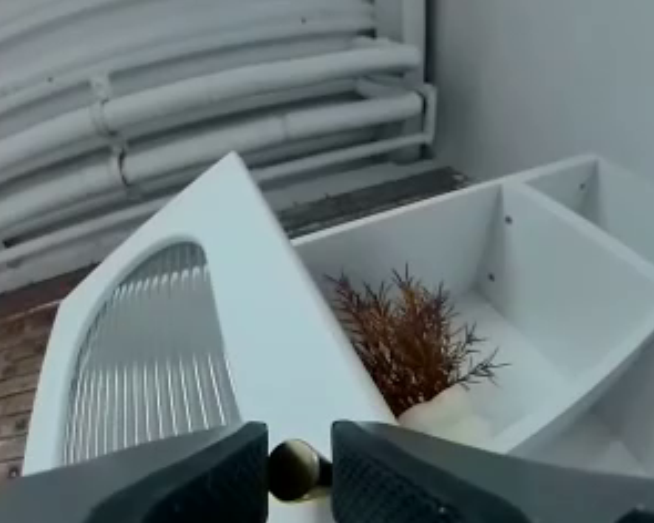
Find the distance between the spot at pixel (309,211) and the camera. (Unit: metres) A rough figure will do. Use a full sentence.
Seen from the camera, the spot at pixel (309,211) lies at a depth of 1.12 m.

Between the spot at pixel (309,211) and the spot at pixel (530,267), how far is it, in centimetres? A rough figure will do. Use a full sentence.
The distance from the spot at pixel (530,267) to the spot at pixel (309,211) is 74 cm.

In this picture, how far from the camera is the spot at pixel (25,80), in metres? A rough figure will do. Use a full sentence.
Along the camera's viewing axis, the spot at pixel (25,80) is 0.83 m out.

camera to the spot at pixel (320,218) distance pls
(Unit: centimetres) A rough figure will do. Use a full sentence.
The spot at pixel (320,218) is at a depth of 108 cm.

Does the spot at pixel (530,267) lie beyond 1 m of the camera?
no

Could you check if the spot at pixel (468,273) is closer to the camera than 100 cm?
yes

